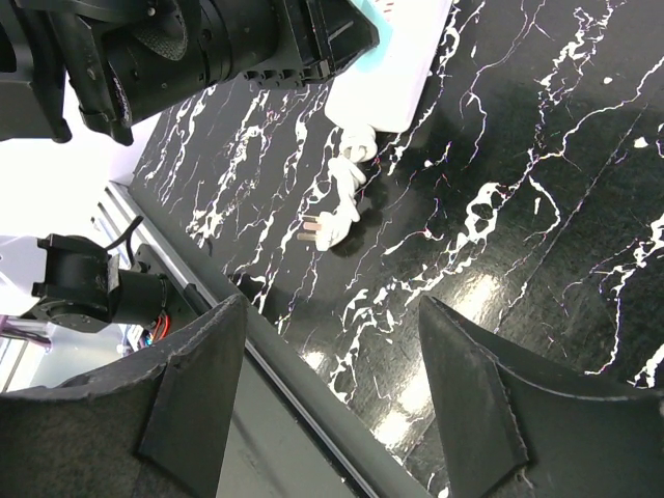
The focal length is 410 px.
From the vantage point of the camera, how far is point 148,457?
0.237 ft

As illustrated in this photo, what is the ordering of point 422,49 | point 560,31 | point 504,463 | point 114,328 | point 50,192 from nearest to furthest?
point 504,463, point 560,31, point 422,49, point 114,328, point 50,192

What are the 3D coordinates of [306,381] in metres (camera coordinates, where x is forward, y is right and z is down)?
(0.352, -0.026, 0.111)

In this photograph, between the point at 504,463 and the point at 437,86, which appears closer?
the point at 504,463

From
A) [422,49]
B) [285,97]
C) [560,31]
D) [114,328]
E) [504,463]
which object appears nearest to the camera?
[504,463]

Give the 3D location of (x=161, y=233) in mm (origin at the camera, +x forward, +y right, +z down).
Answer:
(555, -239, -27)

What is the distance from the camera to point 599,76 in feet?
0.85

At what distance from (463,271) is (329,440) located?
0.17m

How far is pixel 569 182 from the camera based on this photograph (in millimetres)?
257

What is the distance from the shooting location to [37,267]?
1.197ft

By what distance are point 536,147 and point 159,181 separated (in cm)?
50.2

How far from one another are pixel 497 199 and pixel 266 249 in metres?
0.23

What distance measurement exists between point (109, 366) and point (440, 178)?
0.27 m

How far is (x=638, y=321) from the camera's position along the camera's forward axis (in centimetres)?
22.0

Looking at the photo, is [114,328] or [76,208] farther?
[76,208]

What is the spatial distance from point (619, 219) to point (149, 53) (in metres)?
0.27

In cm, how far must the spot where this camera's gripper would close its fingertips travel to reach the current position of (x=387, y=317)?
17.3

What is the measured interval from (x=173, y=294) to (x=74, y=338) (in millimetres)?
295

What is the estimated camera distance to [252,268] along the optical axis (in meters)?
0.42

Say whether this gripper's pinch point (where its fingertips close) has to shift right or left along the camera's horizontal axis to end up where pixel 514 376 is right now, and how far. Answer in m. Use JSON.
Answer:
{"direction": "right", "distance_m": 0.035}

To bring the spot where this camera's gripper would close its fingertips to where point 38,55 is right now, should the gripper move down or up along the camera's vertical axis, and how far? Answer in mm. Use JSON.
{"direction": "up", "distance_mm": 105}

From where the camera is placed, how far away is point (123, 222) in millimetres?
622

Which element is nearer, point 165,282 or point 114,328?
point 165,282

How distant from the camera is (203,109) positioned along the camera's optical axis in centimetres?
55.2

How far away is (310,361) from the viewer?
0.35 meters

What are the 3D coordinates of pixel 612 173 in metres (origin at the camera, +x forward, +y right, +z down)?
(0.243, 0.167, -0.048)

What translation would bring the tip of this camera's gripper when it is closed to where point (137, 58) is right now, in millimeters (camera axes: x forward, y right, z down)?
(40, -92, -111)
